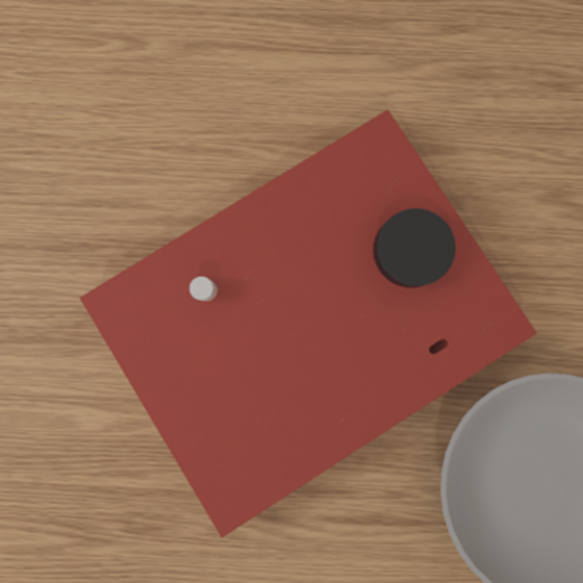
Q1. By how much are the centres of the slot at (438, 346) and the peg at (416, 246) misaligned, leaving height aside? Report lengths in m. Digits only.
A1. 0.058

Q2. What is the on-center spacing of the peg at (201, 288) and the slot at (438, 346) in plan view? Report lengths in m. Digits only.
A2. 0.140

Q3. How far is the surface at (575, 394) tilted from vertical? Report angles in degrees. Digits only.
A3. 44

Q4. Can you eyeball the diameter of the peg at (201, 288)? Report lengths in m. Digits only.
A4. 0.013

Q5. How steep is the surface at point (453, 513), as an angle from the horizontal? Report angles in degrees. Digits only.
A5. 49

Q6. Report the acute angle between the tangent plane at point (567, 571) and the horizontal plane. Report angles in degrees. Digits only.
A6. 40

